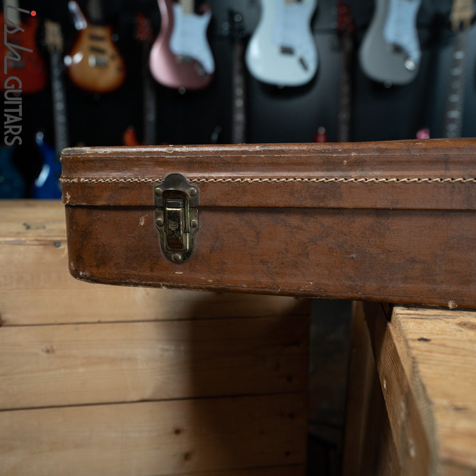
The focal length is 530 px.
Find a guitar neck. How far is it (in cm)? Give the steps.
Position in the image: (345, 90)
Edge pixels: (343, 141), (347, 35)
Span in the image = √((347 − 343)² + (141 − 35)²) = 106 px
True span ≈ 44.4 cm
Distance from the camera = focal length × true span ÷ span in the image = 530 × 44.4 ÷ 106 = 222.0 cm
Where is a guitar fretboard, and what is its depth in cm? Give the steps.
Position in the image: (58, 104)
Edge pixels: (56, 51), (58, 159)
Span in the image = √((58 − 56)² + (159 − 51)²) = 108 px
True span ≈ 44.3 cm
Distance from the camera = focal length × true span ÷ span in the image = 530 × 44.3 ÷ 108 = 217.4 cm
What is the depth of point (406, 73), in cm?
209.3
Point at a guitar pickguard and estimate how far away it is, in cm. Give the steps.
Position in the image: (192, 38)
Edge pixels: (177, 3), (208, 74)
Span in the image = √((208 − 177)² + (74 − 3)²) = 77 px
True span ≈ 31.2 cm
Distance from the camera = focal length × true span ÷ span in the image = 530 × 31.2 ÷ 77 = 214.8 cm
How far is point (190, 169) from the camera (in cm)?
105.0
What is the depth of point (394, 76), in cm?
210.4
